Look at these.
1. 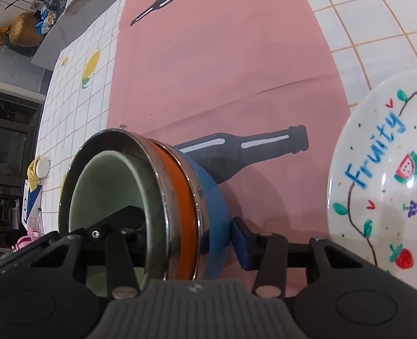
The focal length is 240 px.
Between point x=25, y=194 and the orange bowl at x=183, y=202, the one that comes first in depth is the orange bowl at x=183, y=202.
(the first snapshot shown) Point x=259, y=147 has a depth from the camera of 19 centimetres.
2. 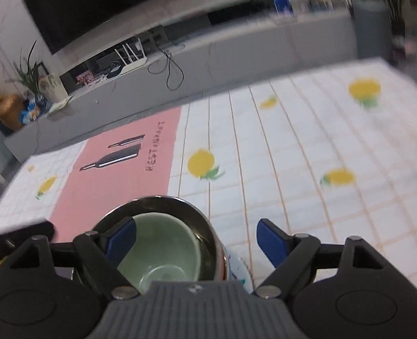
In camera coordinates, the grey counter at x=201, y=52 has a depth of 136 centimetres.
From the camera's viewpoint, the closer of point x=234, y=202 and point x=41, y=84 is point x=234, y=202.
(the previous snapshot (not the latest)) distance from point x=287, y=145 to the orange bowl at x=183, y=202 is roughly 10 centimetres
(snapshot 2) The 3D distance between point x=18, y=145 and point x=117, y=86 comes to 133 centimetres.
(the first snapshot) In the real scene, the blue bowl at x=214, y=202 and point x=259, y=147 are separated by 8 centimetres, point to point.
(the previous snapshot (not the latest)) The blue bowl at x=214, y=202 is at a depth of 13 centimetres.
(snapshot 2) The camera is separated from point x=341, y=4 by 117 centimetres.
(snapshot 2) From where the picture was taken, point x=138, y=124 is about 58 centimetres away.
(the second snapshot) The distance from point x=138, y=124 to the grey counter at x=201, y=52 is 99 centimetres.
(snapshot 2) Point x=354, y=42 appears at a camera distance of 122 centimetres.
